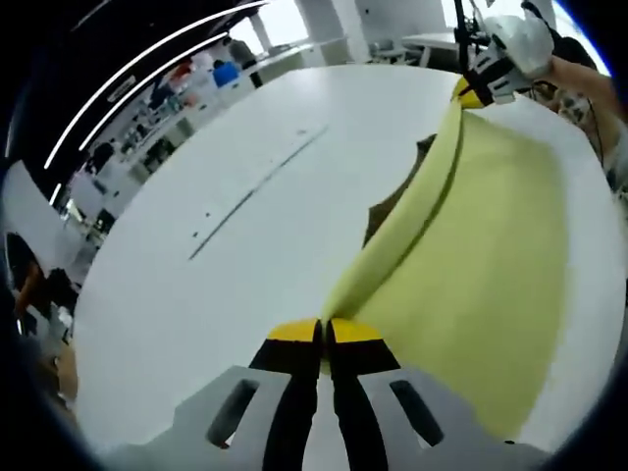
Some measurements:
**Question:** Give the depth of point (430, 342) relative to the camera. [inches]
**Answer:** About 4.1 inches

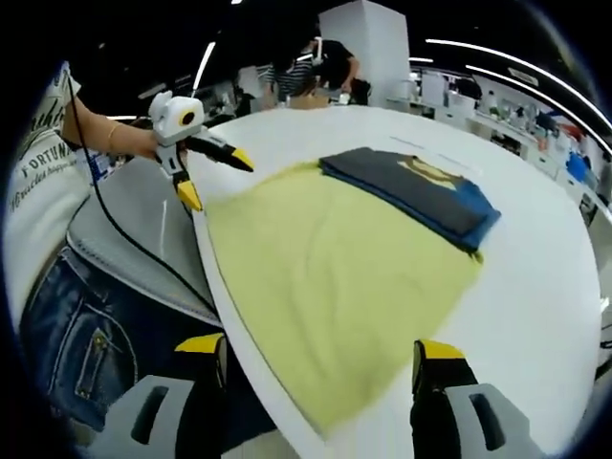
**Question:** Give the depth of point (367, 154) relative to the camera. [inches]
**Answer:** About 15.9 inches

